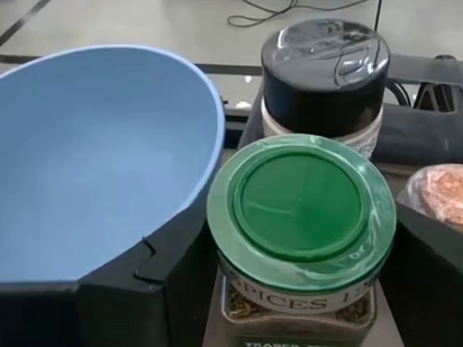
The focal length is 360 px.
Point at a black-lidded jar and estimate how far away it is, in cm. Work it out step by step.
Position in the image: (324, 70)
Endpoints: (263, 72), (383, 94)
Size in the image = sqrt((383 - 263)**2 + (94 - 72)**2) = 122 px
Real size ~ 4.2 cm
Depth = focal length * real size / size in the image = 360 * 4.2 / 122 = 12.4 cm
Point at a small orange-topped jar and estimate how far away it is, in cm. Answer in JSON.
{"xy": [448, 195], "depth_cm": 14.2}
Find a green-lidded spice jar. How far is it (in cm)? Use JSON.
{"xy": [301, 218], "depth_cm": 8.2}
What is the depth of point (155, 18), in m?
2.031
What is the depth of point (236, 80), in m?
1.624
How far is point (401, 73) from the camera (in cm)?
17.4
